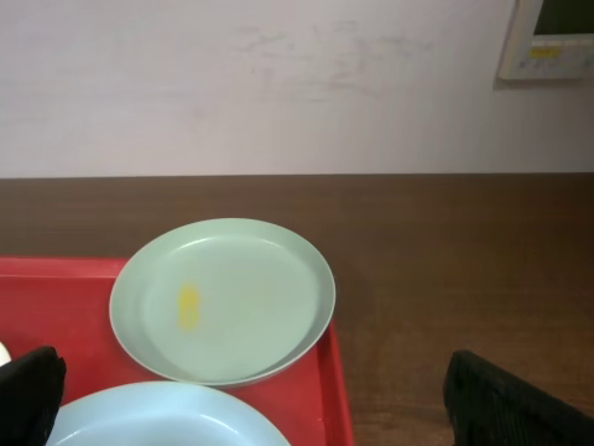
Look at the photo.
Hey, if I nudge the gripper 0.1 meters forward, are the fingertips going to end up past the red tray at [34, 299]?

No.

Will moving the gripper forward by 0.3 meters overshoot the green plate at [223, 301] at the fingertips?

Yes.

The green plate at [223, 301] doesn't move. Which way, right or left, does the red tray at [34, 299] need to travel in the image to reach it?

Right.

